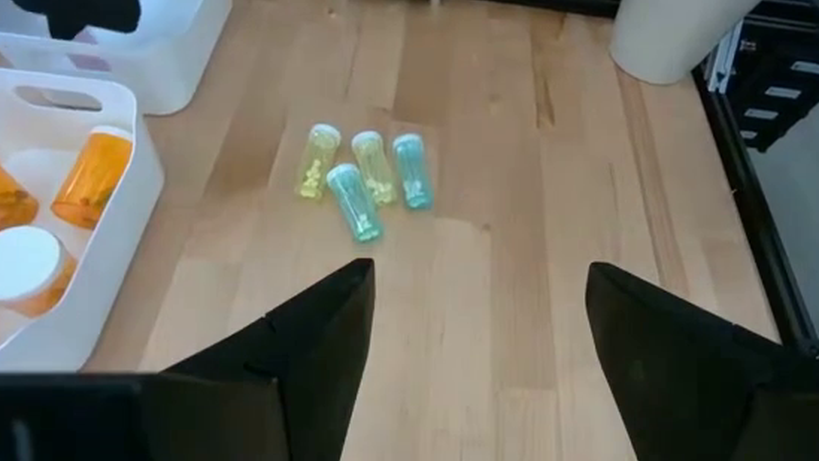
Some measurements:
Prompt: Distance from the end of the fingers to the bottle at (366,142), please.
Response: 12.4 in from the fingertips.

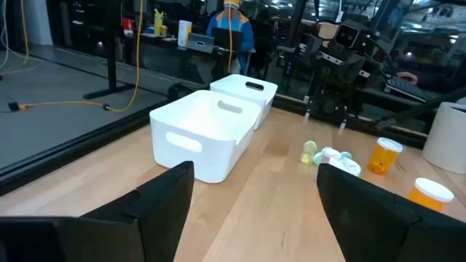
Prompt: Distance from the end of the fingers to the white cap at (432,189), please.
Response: 14.1 in from the fingertips.

